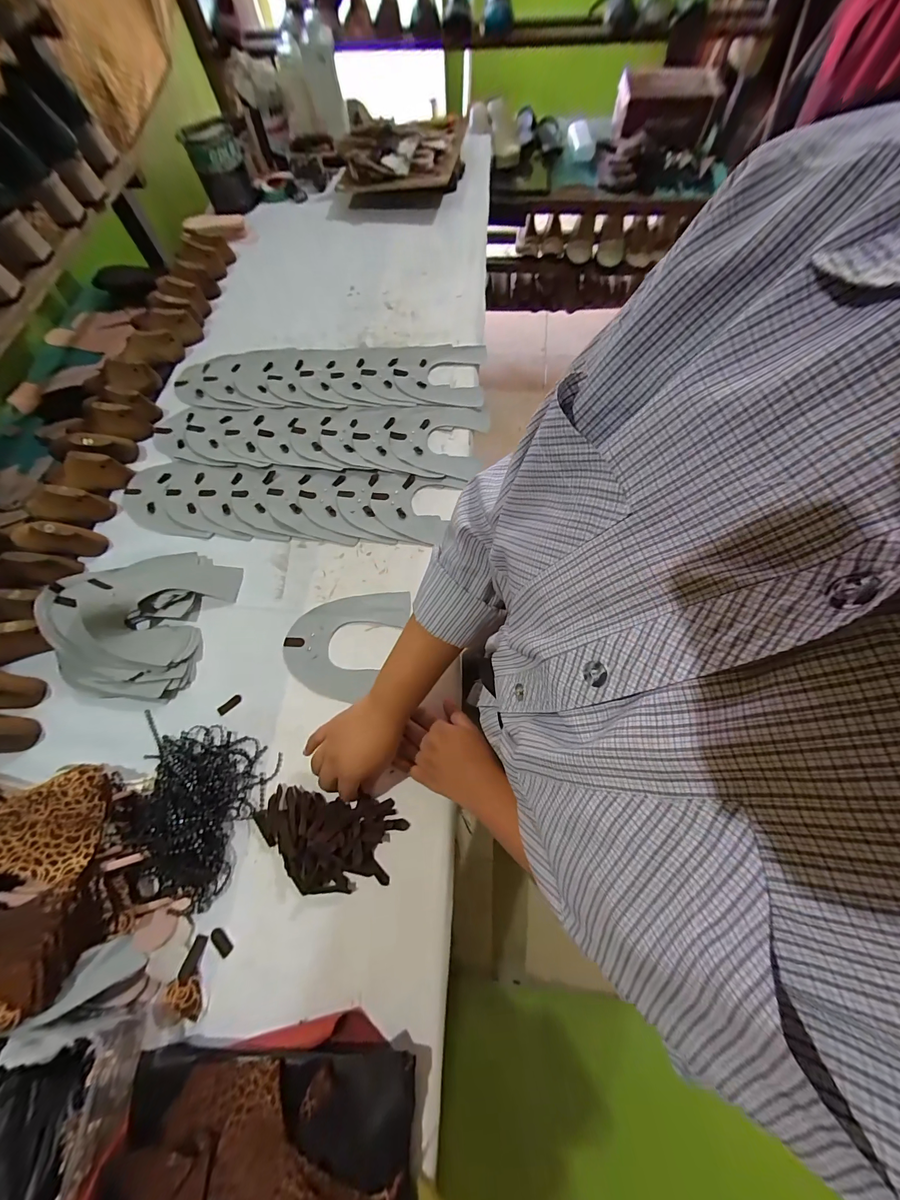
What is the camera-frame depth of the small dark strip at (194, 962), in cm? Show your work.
Edges: (206, 935), (182, 983)
Physical span across the line of sight ≈ 5.4 cm
Apparent span = sqrt((206 - 182)^2 + (983 - 935)^2) = 54 px
Focal length ≈ 380 px
Depth = focal length * physical span / apparent span = 380 * 5.4 / 54 = 38.0 cm
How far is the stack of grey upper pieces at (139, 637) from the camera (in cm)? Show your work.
Edges: (34, 603), (235, 603)
Physical span across the line of sight ≈ 26.3 cm
Apparent span = 235 - 34 = 201 px
Depth = focal length * physical span / apparent span = 380 * 26.3 / 201 = 49.7 cm
